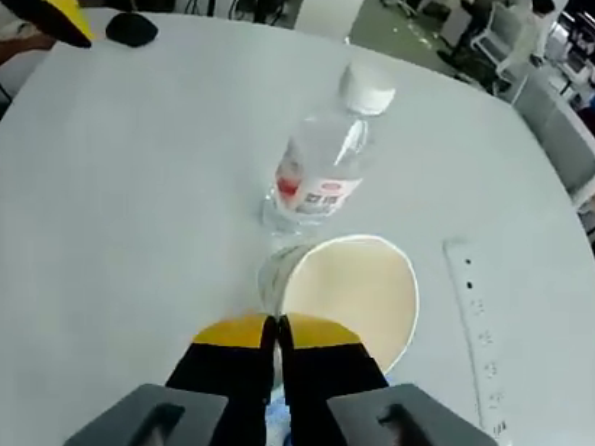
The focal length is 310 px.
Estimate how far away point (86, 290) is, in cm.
21.8
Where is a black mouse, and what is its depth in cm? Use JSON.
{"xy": [131, 28], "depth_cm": 42.6}
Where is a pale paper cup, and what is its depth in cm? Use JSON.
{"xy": [355, 281], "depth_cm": 13.0}
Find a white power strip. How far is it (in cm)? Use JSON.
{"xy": [468, 274], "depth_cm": 32.6}
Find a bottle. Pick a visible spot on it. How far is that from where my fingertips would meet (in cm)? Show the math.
Where the fingertips would meet: pixel (295, 304), depth ≈ 12.8 cm
Bottle: pixel (320, 171), depth ≈ 20.5 cm
Forward = object depth - fingertip depth = 20.5 - 12.8 = 7.7 cm
Right of the fingertips ≈ 2.3 cm
Down from the fingertips ≈ -6.0 cm
Total distance = sqrt(forward^2 + right^2 + down^2) = sqrt(7.7^2 + 2.3^2 + (-6.0)^2) = 10.0 cm
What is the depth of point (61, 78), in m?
0.35
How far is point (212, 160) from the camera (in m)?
0.33
